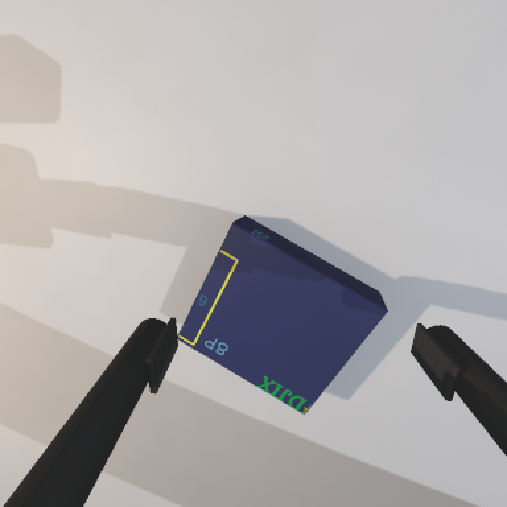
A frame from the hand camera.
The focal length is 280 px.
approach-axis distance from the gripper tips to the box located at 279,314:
1.8 inches
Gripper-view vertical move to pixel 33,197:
up
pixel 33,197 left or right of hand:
left
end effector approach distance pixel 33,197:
4.0 inches
